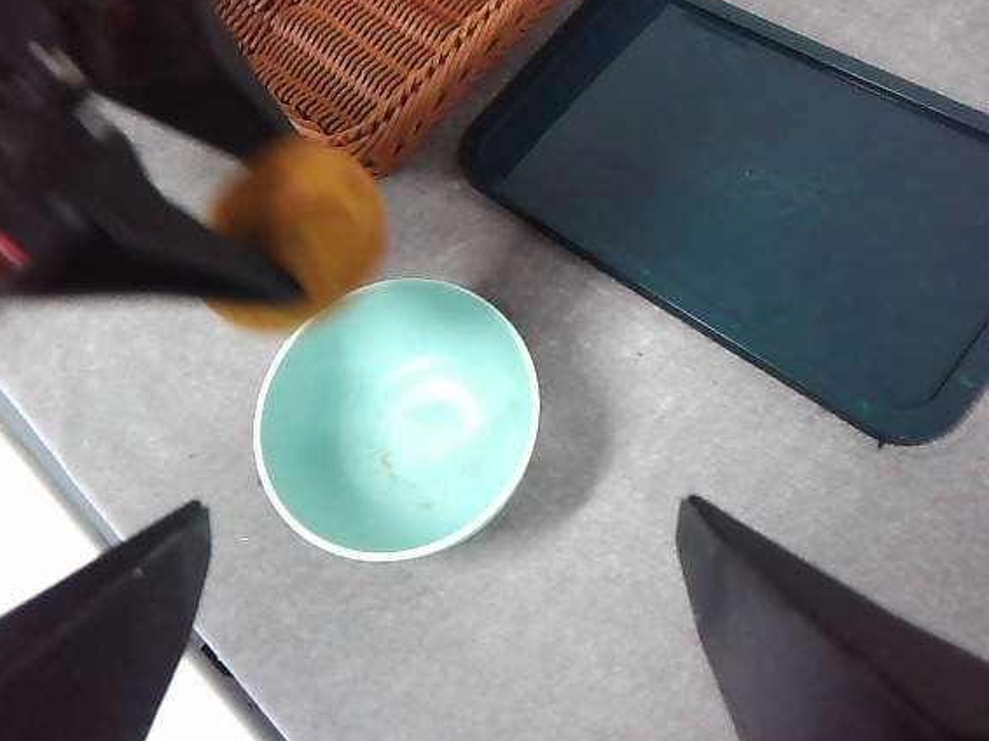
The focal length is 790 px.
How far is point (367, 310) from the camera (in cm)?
35.3
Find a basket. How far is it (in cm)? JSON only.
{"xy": [371, 34], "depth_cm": 47.1}
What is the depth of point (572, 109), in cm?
42.4
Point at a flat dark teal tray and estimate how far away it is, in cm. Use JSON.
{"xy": [745, 179], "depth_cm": 38.5}
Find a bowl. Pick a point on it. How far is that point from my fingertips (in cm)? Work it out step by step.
Where the fingertips would meet: at (450, 523), depth ≈ 12.3 cm
Bowl: at (397, 418), depth ≈ 37.7 cm
Ahead = object depth − fingertip depth = 37.7 − 12.3 = 25.4 cm
Right of the fingertips ≈ -2.3 cm
Down from the fingertips ≈ 1.1 cm
Distance = √(ahead² + right² + down²) = √(25.4² + (-2.3)² + 1.1²) = 25.5 cm
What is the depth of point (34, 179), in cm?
18.1
